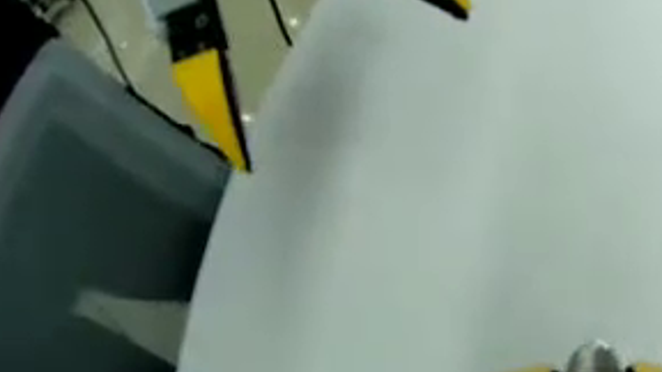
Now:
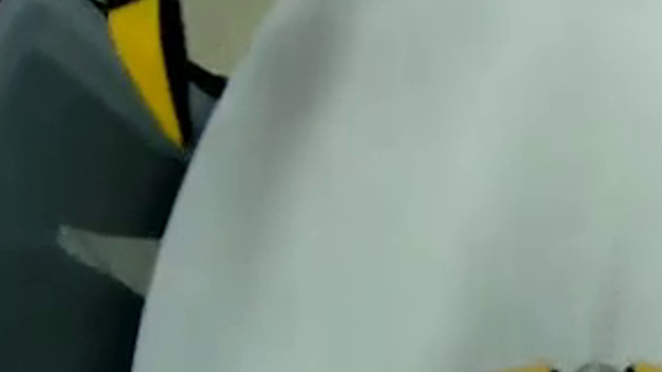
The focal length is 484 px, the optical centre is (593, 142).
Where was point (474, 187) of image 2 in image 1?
[479, 213]
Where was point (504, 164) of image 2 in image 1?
[503, 191]
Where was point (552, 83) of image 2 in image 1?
[537, 120]
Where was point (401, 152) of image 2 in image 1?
[412, 190]
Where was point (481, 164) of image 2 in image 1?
[483, 193]
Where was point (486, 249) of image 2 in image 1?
[494, 263]
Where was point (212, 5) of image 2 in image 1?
hidden
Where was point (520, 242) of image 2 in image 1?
[523, 254]
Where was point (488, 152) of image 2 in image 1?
[488, 183]
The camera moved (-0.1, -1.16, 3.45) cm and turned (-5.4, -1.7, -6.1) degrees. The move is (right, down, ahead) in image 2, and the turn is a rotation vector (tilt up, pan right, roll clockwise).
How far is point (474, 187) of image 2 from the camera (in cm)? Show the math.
Same point in image 1: (479, 213)
Lens distortion: small
Corrected for the turn = (479, 213) rotated by (5.4, 1.7, 6.1) degrees = (491, 155)
Parallax in y = 155 − 187 = -32 px
Pixels from centre = 155 − 142 = 13 px
Depth = (focal length × move down − pixels from centre × move ahead) ÷ parallax = (484 × (-1.16) − 13 × 3.45) ÷ (-32) = (-561.44 − 44.85) ÷ (-32) = -606.29 ÷ (-32) = 18.9 cm
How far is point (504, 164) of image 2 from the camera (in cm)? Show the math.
Same point in image 1: (503, 191)
Lens distortion: small
Corrected for the turn = (503, 191) rotated by (5.4, 1.7, 6.1) degrees = (516, 136)
Parallax in y = 136 − 164 = -28 px
Pixels from centre = 136 − 142 = -6 px
Depth = (focal length × move down − pixels from centre × move ahead) ÷ parallax = (484 × (-1.16) − (-6) × 3.45) ÷ (-28) = (-561.44 − (-20.7)) ÷ (-28) = -540.74 ÷ (-28) = 19.3 cm
